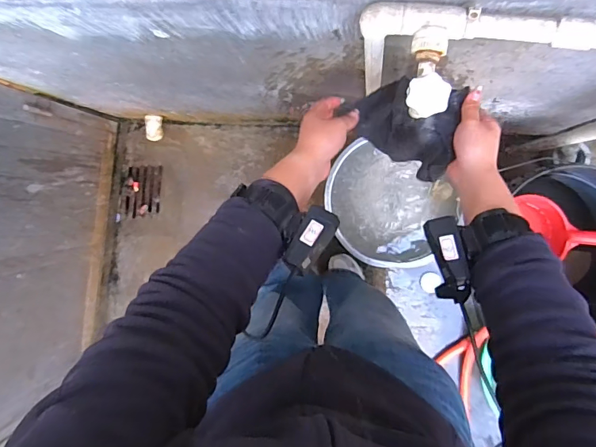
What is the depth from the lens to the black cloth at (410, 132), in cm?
61.6
